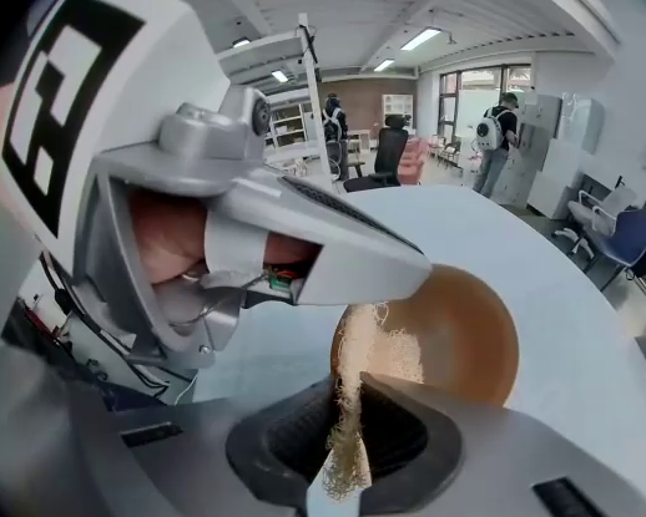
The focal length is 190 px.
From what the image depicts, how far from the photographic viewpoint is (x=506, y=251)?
0.814ft

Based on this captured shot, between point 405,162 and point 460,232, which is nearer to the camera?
point 460,232

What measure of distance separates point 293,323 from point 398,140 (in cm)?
215.0

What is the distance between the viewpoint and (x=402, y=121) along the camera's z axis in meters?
1.685

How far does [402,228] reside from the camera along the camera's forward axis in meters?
0.358

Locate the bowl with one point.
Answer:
(452, 332)

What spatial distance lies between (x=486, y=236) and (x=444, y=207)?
13.7cm

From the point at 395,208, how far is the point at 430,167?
198.52 inches

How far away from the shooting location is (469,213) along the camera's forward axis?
359mm

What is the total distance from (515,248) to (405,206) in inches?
10.31

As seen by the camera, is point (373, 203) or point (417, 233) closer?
point (417, 233)

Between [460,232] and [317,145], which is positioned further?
[317,145]

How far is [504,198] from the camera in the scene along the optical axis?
2.282 metres

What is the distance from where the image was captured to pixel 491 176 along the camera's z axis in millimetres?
2078

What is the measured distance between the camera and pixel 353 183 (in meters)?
2.223

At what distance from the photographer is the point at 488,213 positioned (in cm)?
34.8

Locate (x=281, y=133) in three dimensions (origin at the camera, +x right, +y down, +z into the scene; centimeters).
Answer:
(-124.2, -351.7, 491.3)

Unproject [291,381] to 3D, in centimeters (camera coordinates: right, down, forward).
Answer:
(-3.8, 13.1, 17.7)
